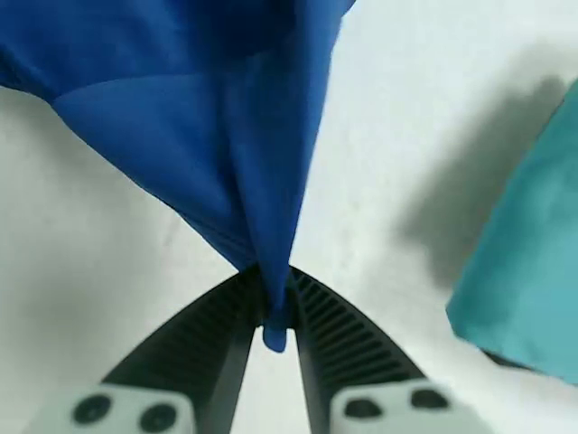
> How far from the camera would you say point (424, 204) is?
1) 110 millimetres
2) 942 millimetres
3) 460 millimetres
4) 225 millimetres
4
> Measure how far point (118, 398) and point (485, 414) are from each other.
1) 252 millimetres
2) 2146 millimetres
3) 514 millimetres
4) 1051 millimetres
1
> When you look at this picture and think about how far things are from the camera, which would you say is nearer, point (64, 378) or point (174, 149)?
1) point (64, 378)
2) point (174, 149)
2
> Can you measure point (292, 363) to point (64, 378)?
1) 78 millimetres
2) 139 millimetres
2
> Estimate how far point (51, 270) lies from point (174, 149) in the physical scene.
1) 72 millimetres
2) 138 millimetres
2
> How much distance separates the camera from point (118, 398)?
1) 73 millimetres
2) 35 millimetres
3) 50 millimetres
4) 106 millimetres
1
> Depth to point (51, 270), please.
1) 234 millimetres
2) 375 millimetres
1
